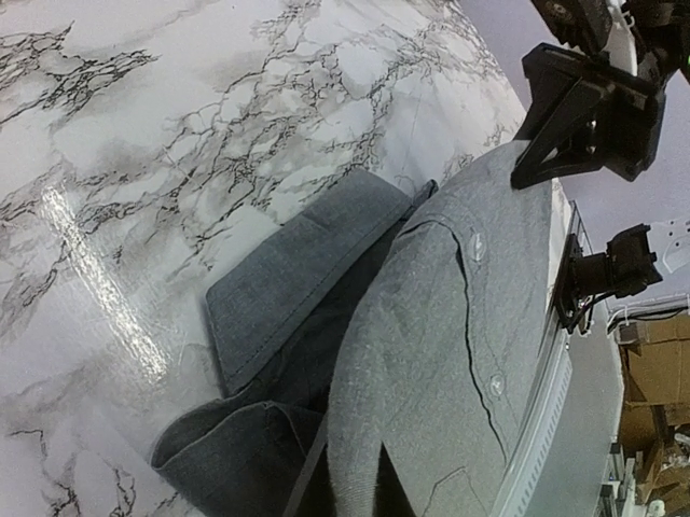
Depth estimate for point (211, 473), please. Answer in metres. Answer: 0.135
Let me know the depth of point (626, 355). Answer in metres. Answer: 1.845
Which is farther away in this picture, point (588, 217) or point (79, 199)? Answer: point (588, 217)
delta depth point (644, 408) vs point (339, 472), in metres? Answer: 1.846
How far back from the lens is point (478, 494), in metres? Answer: 0.167
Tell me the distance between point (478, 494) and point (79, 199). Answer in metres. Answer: 0.250
